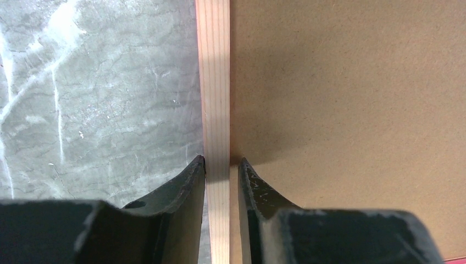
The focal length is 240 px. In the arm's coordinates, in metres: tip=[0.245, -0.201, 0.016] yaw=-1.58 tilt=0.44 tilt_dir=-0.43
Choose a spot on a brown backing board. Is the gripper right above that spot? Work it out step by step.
Brown backing board: pixel (348, 67)
Where the gripper would land: (222, 161)
Error right in the picture ≈ 0.072 m
Error up in the picture ≈ 0.057 m
Picture right, in the arm's axes = (cos(yaw), sin(yaw)) = (cos(-1.58), sin(-1.58)) = (-0.009, -1.000)
Picture up, in the arm's axes = (-sin(yaw), cos(yaw)) = (1.000, -0.009)
Move = error right * picture right + error up * picture up = 0.072 * (-0.009, -1.000) + 0.057 * (1.000, -0.009) = (0.056, -0.073) m
Goal = tip + move = (0.245, -0.201) + (0.056, -0.073) = (0.301, -0.274) m
Length of the move = sqrt(0.056^2 + (-0.073)^2) = 0.092 m
Lined up (within 0.02 m)? 0.092 >= 0.02, so no
